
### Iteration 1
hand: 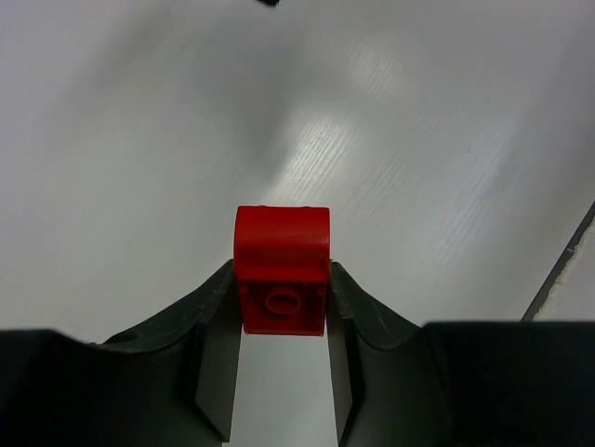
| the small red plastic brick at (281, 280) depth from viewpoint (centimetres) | 12.0 |

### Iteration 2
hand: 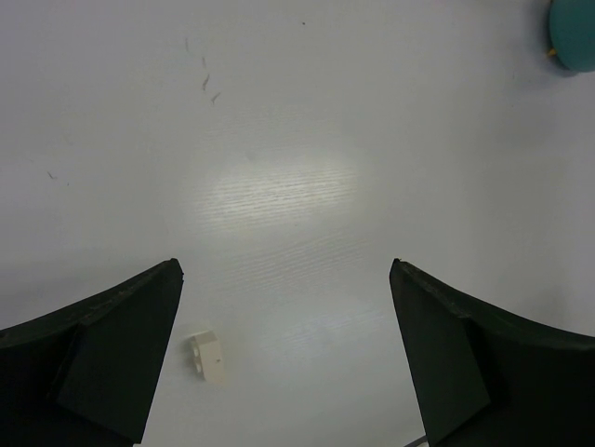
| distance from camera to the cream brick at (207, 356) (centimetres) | 34.6 |
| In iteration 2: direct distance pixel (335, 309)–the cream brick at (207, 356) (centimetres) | 16.1 |
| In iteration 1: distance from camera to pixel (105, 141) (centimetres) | 31.4 |
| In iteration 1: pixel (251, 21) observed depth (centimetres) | 32.6 |
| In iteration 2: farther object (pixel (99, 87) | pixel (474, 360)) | pixel (99, 87) |
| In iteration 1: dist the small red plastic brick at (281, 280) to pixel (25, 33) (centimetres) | 35.3 |
